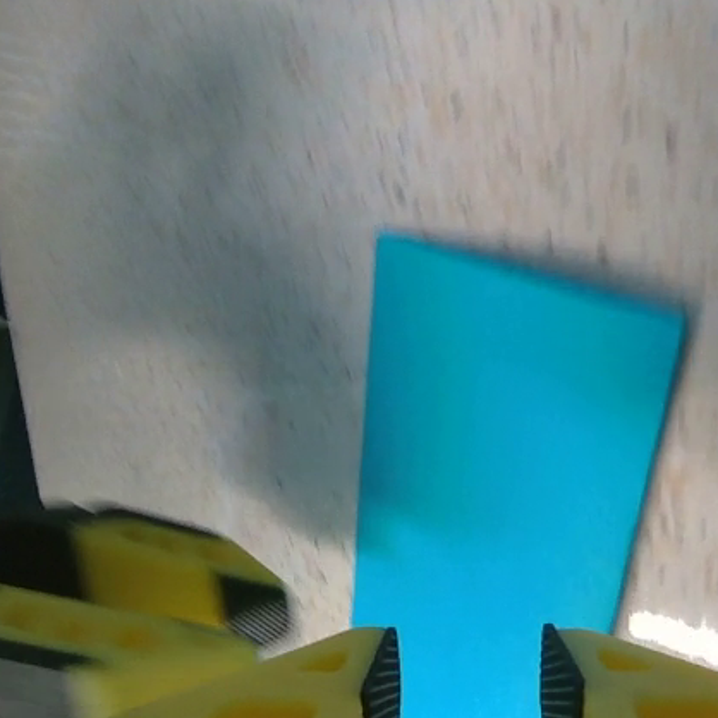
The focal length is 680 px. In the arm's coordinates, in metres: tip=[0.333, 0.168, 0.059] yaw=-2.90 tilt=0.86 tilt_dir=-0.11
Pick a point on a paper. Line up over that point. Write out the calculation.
Paper: at (512, 456)
Where the gripper would land: (674, 553)
Gap right in the picture ~ -0.042 m
Gap up in the picture ~ 0.011 m
Picture right, in the arm's axes = (cos(yaw), sin(yaw)) = (cos(-2.90), sin(-2.90)) = (-0.971, -0.239)
Picture up, in the arm's axes = (-sin(yaw), cos(yaw)) = (0.239, -0.971)
Move = gap right * picture right + gap up * picture up = -0.042 * (-0.971, -0.239) + 0.011 * (0.239, -0.971) = (0.043, -0.001) m
Goal = tip + move = (0.333, 0.168) + (0.043, -0.001) = (0.376, 0.167) m
Length of the move = sqrt(0.043**2 + (-0.001)**2) = 0.043 m
Lined up before moving (within 0.02 m)? 0.043 >= 0.02, so no
